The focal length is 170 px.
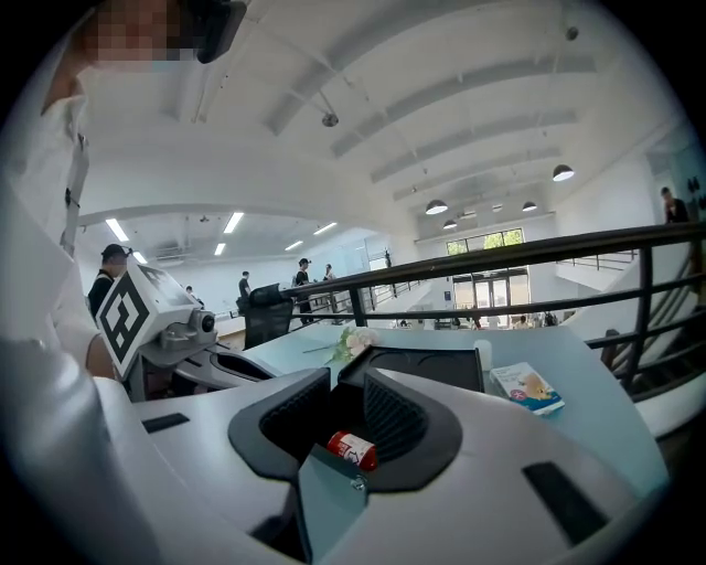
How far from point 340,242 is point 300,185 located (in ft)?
10.020

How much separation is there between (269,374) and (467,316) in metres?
0.716

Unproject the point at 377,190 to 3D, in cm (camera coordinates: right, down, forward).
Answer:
(81.9, -274.4, 437.6)

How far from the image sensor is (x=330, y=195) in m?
3.136

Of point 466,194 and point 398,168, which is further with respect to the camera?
point 466,194

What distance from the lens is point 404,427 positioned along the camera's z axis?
0.066 metres

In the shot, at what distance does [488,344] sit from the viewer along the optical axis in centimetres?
28.6

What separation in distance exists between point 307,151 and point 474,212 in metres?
5.452

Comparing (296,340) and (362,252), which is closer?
(296,340)

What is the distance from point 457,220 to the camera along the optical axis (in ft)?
16.713

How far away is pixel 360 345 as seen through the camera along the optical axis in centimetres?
47.4

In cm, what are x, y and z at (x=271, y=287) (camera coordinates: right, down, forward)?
(-63.8, 1.5, 130.1)

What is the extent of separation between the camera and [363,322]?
922 mm

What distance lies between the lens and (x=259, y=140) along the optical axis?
193.2cm

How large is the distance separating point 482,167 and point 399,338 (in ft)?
17.915

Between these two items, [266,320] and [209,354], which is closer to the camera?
[209,354]

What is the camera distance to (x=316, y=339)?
0.741 m

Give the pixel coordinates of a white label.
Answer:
(353, 450)
